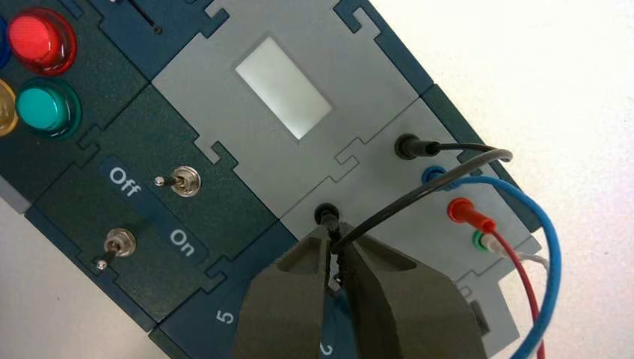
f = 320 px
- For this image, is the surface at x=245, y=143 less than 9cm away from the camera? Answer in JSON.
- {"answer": false}
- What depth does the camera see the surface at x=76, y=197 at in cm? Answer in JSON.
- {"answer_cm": 17.7}
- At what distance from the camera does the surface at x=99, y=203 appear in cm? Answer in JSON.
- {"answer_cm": 17.7}
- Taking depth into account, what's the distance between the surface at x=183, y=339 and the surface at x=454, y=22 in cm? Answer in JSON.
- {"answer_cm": 23.9}
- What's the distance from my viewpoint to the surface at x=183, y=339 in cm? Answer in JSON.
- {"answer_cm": 19.1}
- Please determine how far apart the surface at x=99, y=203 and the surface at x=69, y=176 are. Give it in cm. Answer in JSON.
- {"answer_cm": 2.2}
